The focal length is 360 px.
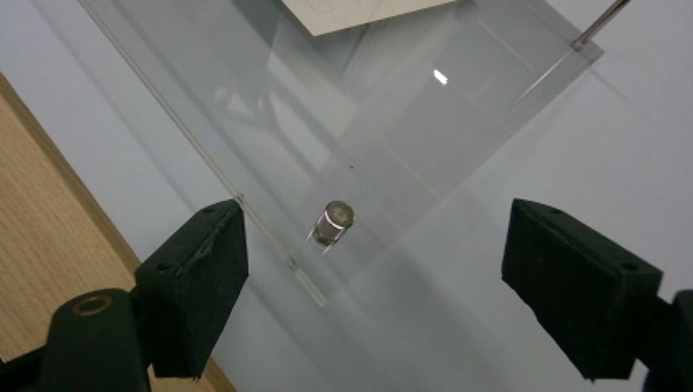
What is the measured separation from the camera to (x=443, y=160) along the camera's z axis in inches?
7.11

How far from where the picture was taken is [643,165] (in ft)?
0.64

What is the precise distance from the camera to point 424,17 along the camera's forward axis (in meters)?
0.22

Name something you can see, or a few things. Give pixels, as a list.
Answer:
- short metal cylinder [332,222]

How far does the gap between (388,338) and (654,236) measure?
14.5 cm

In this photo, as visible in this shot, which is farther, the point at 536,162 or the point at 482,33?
the point at 482,33

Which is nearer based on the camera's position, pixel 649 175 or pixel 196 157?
pixel 196 157

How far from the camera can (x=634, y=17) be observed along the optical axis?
0.867 feet

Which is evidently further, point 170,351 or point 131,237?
point 131,237

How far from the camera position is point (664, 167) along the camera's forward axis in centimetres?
19.7

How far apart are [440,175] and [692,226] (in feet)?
0.44

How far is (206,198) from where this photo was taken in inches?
5.67

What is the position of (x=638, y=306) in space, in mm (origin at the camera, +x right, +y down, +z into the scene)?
(54, 20, 65)

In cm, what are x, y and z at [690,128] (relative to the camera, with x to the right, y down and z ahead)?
(21.4, -4.2, 22.0)

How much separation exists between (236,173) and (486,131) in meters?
0.13

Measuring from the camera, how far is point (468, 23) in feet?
0.74

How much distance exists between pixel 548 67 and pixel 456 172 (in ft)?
0.35

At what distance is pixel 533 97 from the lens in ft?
0.69
